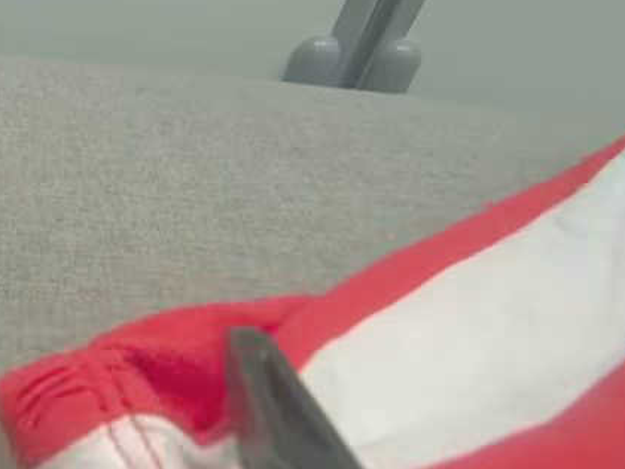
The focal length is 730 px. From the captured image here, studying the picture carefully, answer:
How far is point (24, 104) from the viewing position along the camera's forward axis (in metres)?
0.220

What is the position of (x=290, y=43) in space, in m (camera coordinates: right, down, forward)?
(-0.018, -0.138, 0.556)

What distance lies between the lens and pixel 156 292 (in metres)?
0.175

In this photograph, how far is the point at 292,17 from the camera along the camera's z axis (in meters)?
0.533

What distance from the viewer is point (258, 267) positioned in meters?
0.196

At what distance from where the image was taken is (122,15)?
50.2cm

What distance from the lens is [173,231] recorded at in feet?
0.647

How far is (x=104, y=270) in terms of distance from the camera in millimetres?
174

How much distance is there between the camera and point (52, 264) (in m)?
0.169

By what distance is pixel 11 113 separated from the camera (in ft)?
0.702
